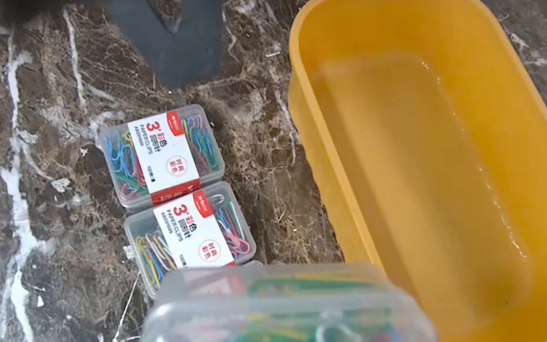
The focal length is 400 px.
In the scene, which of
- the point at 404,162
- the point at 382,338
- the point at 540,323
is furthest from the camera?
the point at 404,162

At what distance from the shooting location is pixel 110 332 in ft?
0.772

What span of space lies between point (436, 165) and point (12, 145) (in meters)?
0.307

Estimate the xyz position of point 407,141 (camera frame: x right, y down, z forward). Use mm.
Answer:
(108, -20, 322)

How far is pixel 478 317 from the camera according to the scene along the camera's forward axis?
10.72 inches

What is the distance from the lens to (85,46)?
312mm

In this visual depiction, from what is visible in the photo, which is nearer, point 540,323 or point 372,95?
point 540,323

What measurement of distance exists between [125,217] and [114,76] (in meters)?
0.103

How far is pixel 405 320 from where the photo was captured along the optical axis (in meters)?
0.065

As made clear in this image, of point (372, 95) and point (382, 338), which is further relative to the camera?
point (372, 95)

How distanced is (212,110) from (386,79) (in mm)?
146

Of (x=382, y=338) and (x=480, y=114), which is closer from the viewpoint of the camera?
(x=382, y=338)

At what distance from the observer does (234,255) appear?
0.247 metres

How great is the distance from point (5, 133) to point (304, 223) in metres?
0.211

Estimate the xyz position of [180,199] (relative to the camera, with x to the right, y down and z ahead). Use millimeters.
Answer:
(-58, 18, 250)

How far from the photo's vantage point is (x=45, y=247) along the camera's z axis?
0.249 m

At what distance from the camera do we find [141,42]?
0.353 ft

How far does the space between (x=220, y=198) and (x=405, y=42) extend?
0.662 ft

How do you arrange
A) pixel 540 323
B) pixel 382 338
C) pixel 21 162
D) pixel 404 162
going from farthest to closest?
pixel 404 162 → pixel 21 162 → pixel 540 323 → pixel 382 338

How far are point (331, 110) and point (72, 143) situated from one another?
0.190 meters

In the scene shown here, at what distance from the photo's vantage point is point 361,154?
1.019ft

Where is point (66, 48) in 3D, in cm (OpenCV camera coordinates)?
(-15.3, -8.2, 30.9)

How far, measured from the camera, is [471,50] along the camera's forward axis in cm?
31.9
